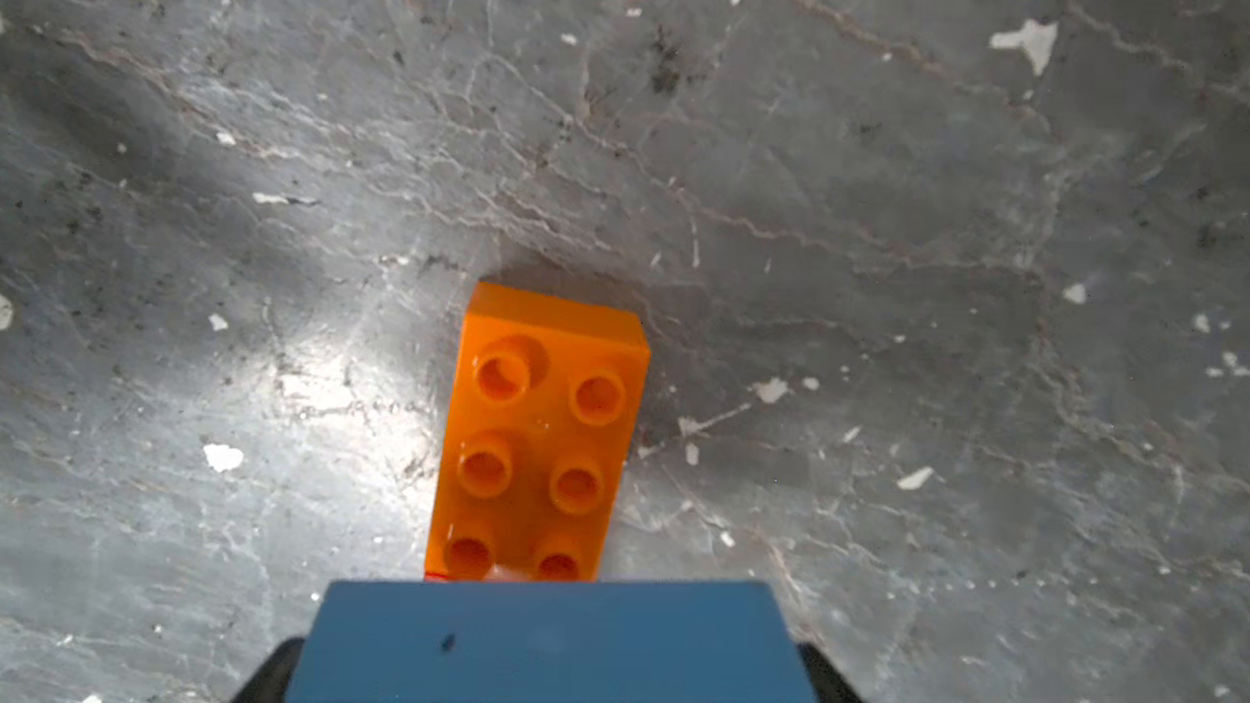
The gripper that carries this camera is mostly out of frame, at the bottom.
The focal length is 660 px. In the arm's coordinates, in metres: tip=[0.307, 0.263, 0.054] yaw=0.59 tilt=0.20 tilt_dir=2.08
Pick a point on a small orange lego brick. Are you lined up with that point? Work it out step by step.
Small orange lego brick: at (553, 357)
Going straight down, the gripper lands at: (562, 674)
Error right in the picture ≈ -0.001 m
Error up in the picture ≈ 0.036 m
Picture right, in the arm's axes = (cos(yaw), sin(yaw)) = (cos(0.59), sin(0.59)) = (0.831, 0.556)
Picture up, in the arm's axes = (-sin(yaw), cos(yaw)) = (-0.556, 0.831)
Move = error right × picture right + error up × picture up = -0.001 × (0.831, 0.556) + 0.036 × (-0.556, 0.831) = (-0.021, 0.029) m
Target = tip + move = (0.307, 0.263) + (-0.021, 0.029) = (0.286, 0.292) m
Distance to move = √((-0.021)² + 0.029²) = 0.036 m
Lined up (within 0.02 m)? 0.036 ≥ 0.02, so no
